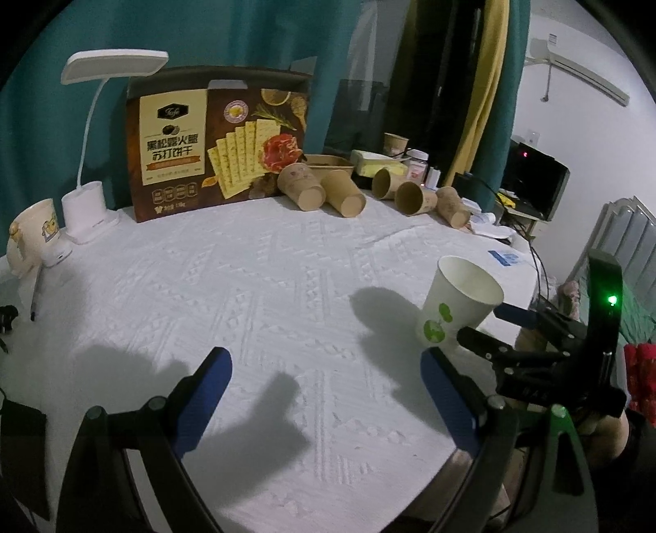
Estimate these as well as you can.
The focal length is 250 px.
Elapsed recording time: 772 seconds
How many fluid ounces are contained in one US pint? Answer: One US pint contains 16 US fluid ounces.
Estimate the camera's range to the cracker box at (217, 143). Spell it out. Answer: thirty-six centimetres
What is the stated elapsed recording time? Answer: 772 seconds
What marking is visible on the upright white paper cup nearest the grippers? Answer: Green leaf-like shapes
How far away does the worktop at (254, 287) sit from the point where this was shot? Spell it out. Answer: twenty-eight centimetres
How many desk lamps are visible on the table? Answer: There is one desk lamp on the table.
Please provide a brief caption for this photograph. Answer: Robotic grippers at a cloth-covered table
